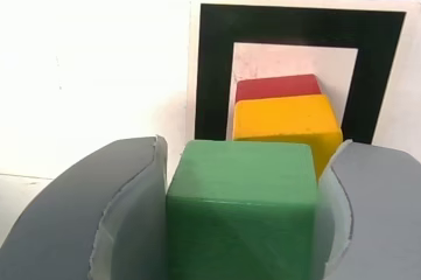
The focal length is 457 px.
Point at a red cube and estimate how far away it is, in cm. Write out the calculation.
Position in the image: (275, 87)
Endpoints: (236, 92), (318, 82)
Size in the image = √((318 - 236)² + (92 - 82)²) = 83 px
Physical size ≈ 4.0 cm
Distance from the camera = focal length · physical size / size in the image = 457 · 4.0 / 83 = 22.0 cm
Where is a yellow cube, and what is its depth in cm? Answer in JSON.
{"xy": [289, 121], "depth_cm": 17.7}
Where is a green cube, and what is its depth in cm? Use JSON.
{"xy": [241, 225], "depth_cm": 11.8}
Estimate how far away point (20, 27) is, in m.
0.246
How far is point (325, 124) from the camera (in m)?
0.171
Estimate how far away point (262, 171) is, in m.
0.130
